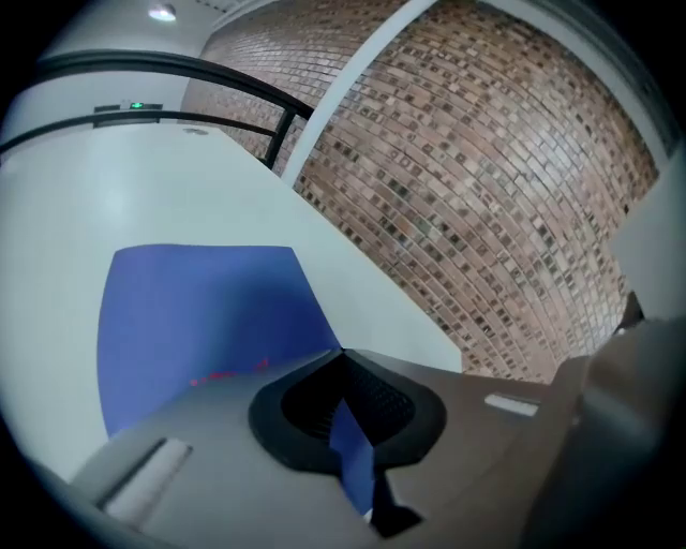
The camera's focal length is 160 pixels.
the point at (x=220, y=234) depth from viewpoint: 5 inches
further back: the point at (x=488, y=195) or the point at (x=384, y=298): the point at (x=488, y=195)
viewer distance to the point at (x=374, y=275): 9 inches
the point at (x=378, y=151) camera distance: 28 inches
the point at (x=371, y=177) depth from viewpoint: 31 inches
